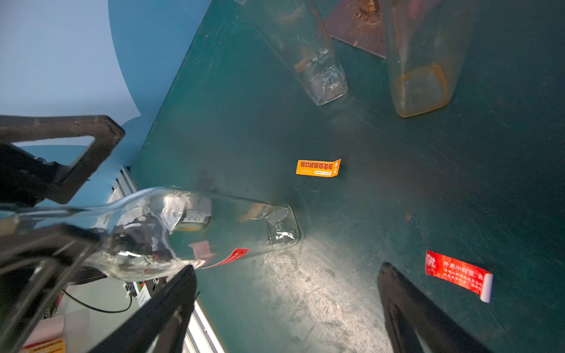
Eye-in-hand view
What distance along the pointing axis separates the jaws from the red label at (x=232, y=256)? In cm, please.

Around 5.6 cm.

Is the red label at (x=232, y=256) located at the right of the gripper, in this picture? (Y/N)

N.

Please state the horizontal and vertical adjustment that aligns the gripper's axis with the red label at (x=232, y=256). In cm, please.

Left: 4.3 cm, down: 5.1 cm.

